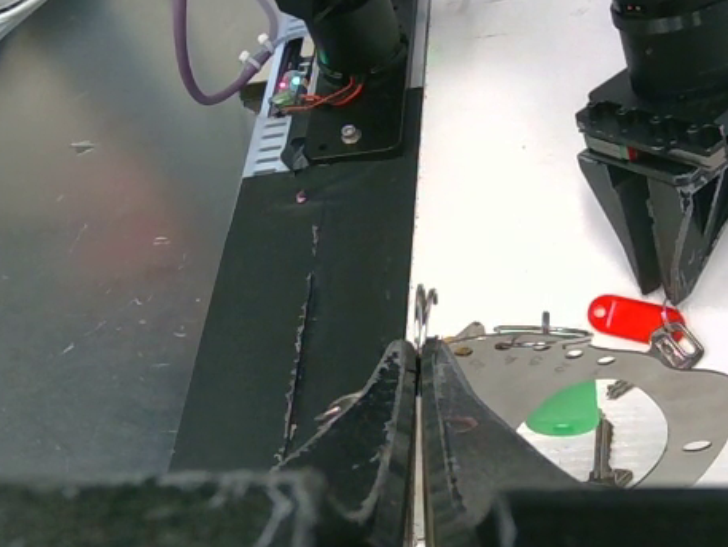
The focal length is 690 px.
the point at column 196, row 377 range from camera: 40.6 centimeters.
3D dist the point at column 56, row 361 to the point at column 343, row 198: 20.6 centimeters.
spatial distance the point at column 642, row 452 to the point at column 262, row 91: 38.1 centimeters.
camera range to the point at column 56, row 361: 44.6 centimeters.
